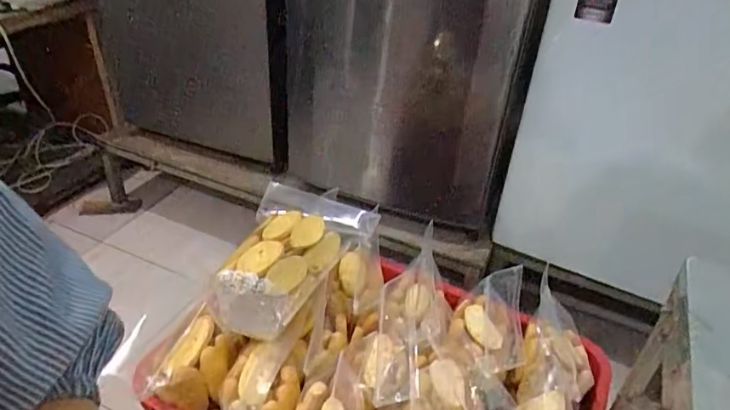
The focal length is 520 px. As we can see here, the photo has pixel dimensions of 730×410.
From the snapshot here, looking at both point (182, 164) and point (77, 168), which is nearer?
point (182, 164)

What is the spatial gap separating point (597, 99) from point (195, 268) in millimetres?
1149

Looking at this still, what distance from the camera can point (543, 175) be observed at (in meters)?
1.379

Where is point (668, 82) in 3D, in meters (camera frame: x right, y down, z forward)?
(0.637, -0.256, 1.086)

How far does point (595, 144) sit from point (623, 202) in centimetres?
20.9

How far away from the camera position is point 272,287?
660mm

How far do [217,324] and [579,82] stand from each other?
2.801 feet

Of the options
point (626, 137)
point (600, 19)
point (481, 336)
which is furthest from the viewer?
point (626, 137)

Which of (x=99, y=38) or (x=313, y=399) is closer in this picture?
(x=313, y=399)

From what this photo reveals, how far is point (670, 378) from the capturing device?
1.666ft

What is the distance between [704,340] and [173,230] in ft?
4.746

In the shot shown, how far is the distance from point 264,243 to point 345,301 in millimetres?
181

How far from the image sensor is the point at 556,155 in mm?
1308

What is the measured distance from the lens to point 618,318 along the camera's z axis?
4.138ft

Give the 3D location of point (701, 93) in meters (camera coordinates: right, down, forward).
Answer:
(0.713, -0.237, 1.096)

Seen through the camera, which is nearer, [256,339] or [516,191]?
[256,339]

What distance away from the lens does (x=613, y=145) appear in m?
1.243

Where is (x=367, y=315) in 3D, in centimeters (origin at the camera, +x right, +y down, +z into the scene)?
(0.3, 16.7, 78.2)

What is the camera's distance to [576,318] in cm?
127.8

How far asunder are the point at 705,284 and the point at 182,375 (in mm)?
630

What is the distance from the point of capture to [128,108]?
66.06 inches

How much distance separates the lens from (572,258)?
4.970ft

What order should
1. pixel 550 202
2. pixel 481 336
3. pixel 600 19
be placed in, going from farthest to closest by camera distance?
pixel 550 202 > pixel 600 19 > pixel 481 336
